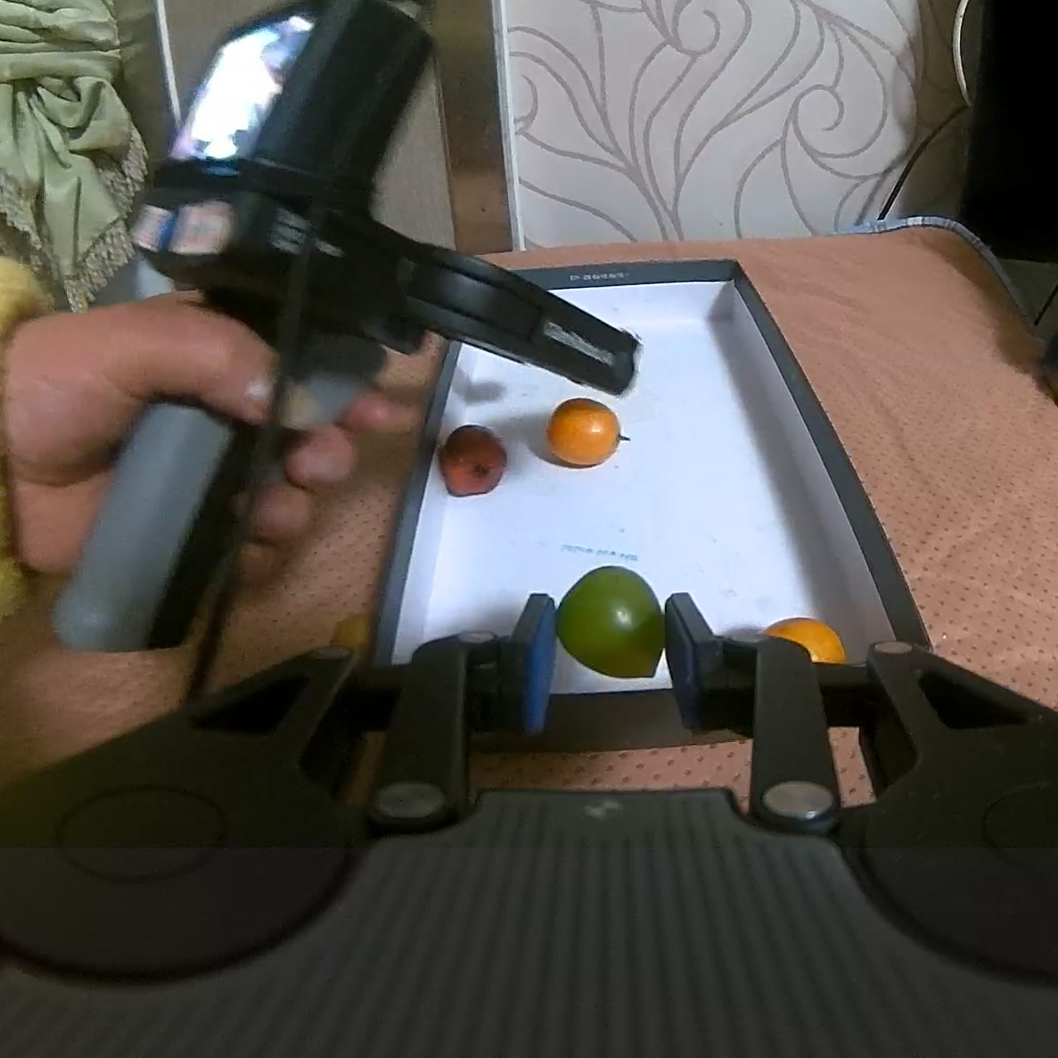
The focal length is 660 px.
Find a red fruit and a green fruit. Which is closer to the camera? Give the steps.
Red fruit: pixel (473, 456), depth ~ 29.0 cm
Green fruit: pixel (607, 617), depth ~ 14.1 cm
Depths: 14.1 < 29.0
Closer: green fruit
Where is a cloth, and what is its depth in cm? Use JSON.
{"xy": [83, 170], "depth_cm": 45.1}
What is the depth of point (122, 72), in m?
0.448
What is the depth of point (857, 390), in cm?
36.9
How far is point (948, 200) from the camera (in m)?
0.606
